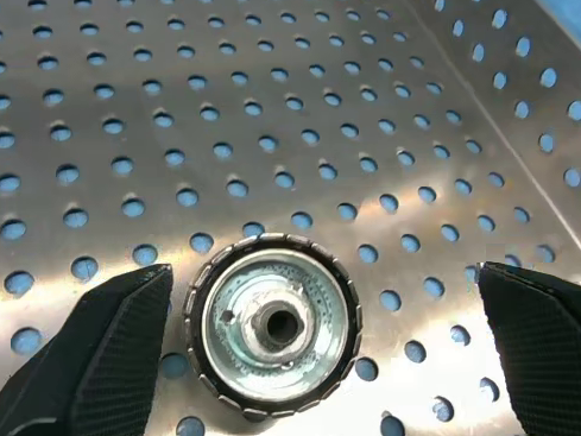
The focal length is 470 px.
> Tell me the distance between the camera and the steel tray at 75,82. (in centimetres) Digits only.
18.7
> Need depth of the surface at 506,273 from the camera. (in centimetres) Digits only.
9.7
